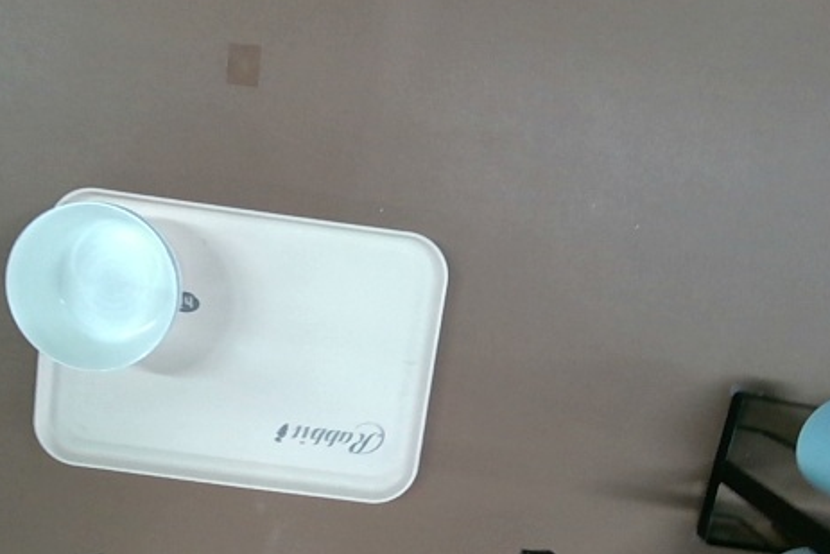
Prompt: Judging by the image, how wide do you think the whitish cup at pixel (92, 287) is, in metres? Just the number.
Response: 0.117

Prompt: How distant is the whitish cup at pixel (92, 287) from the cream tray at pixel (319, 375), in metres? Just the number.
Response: 0.185

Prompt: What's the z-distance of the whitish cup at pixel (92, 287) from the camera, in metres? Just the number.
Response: 0.521

